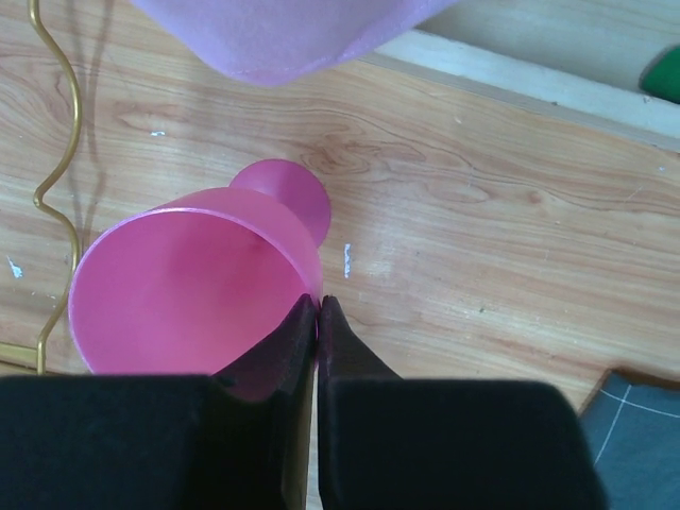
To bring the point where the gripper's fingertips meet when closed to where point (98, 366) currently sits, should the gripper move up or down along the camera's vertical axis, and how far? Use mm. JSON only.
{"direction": "down", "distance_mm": 20}

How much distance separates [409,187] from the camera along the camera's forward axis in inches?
11.10

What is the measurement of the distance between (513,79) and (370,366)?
0.189m

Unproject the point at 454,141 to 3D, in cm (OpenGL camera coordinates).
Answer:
(7.7, 7.3, -27.1)

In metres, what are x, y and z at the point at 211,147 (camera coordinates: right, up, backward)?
(-0.084, 0.071, -0.278)

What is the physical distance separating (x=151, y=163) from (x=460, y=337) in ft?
0.846

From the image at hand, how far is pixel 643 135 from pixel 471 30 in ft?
0.380

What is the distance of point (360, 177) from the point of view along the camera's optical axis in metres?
0.281

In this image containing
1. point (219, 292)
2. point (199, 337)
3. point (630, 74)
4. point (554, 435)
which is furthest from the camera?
point (630, 74)

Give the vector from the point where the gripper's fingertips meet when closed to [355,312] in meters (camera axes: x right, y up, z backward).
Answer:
(0.020, -0.026, -0.163)

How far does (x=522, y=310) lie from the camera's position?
30.7cm

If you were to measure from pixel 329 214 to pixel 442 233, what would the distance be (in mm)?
80

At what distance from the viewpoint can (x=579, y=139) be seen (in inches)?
10.55

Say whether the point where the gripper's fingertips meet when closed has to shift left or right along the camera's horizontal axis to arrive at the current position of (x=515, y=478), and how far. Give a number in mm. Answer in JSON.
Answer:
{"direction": "right", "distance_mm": 19}

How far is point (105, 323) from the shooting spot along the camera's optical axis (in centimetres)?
14.6

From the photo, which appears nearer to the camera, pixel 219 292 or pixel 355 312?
pixel 219 292

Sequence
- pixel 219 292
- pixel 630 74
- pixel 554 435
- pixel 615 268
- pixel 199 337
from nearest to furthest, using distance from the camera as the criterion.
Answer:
pixel 554 435
pixel 199 337
pixel 219 292
pixel 630 74
pixel 615 268

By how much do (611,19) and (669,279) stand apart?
184 mm

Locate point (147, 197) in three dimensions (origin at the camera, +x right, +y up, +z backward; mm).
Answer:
(-134, 39, -291)

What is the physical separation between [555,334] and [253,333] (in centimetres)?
24.2

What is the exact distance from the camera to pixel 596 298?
11.88 inches

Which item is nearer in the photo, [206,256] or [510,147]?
[206,256]

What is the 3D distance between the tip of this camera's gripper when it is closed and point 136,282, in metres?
0.072

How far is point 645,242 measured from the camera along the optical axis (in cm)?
28.7

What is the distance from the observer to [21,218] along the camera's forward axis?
0.299m

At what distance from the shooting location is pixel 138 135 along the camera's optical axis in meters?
0.278
